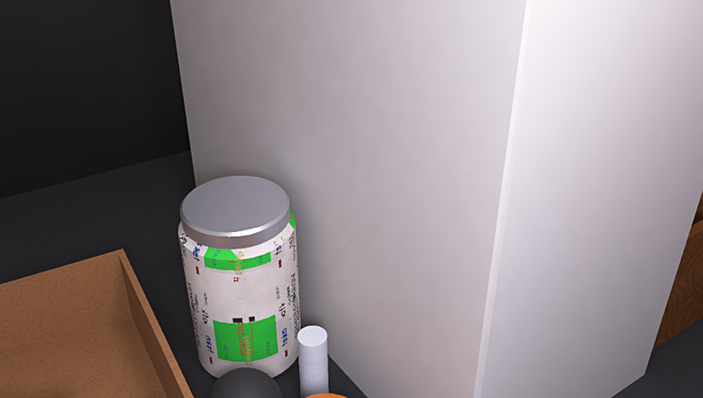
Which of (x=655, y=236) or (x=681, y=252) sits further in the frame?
(x=681, y=252)

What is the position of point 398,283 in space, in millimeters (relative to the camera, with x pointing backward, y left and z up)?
(-468, -31, -55)

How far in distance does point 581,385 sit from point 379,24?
30.4 centimetres

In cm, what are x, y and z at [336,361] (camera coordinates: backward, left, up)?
(-59.3, 1.2, -13.5)

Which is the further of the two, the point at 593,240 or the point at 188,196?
the point at 188,196

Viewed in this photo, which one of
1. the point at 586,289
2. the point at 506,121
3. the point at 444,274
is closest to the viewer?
the point at 506,121

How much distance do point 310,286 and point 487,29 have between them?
1.040 feet

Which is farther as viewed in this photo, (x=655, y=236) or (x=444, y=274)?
(x=655, y=236)

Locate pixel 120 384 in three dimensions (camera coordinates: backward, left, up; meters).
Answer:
(-0.572, 0.185, -0.149)

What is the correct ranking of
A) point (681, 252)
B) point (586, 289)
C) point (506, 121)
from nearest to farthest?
point (506, 121) < point (586, 289) < point (681, 252)

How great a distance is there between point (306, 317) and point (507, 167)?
0.315 metres

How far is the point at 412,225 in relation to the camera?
432 mm

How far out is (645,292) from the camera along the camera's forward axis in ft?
1.672

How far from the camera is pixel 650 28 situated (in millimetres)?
361

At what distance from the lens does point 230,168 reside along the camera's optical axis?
65.6 cm

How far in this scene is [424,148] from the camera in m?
0.397

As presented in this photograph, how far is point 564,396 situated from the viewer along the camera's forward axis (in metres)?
0.510

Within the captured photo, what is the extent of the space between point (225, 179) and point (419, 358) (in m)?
0.204

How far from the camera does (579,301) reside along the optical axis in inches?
17.92

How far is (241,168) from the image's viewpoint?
634 mm

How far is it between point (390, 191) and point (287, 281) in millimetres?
140

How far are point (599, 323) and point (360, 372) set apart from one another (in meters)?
0.186

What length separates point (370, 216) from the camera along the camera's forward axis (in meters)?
0.470
